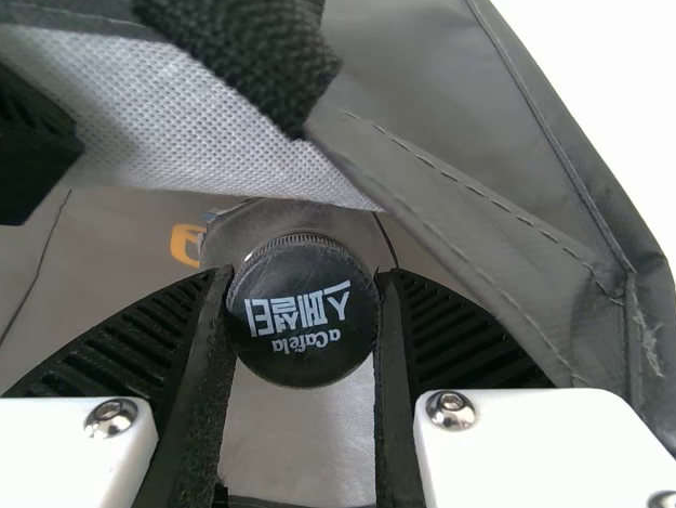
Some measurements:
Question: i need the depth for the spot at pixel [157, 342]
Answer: 87 millimeters

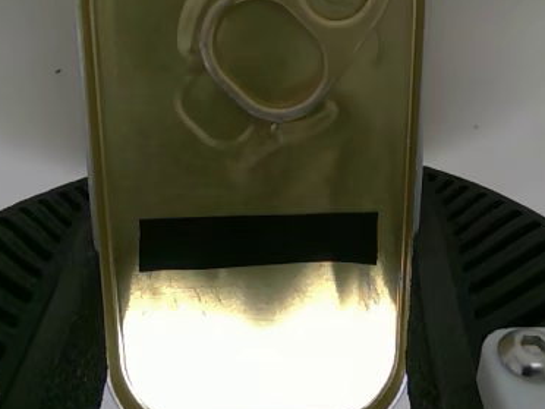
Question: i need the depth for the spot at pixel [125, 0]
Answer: 88 millimeters

